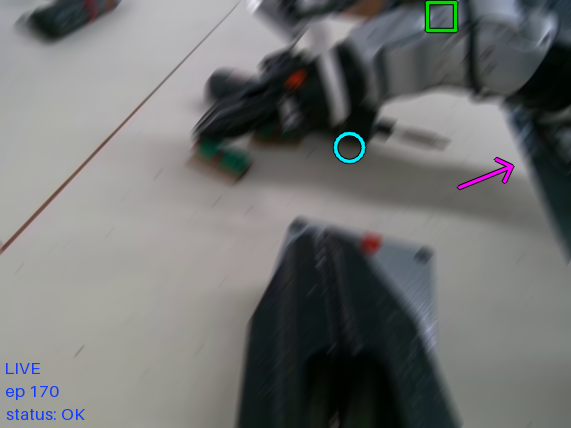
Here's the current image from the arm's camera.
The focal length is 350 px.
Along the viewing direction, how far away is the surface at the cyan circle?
Estimated at 332 millimeters.

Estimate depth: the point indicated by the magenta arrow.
Depth: 342 millimeters.

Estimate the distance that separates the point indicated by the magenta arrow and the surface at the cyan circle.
Roughly 163 millimeters.

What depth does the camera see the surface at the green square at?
Looks like 246 millimeters.

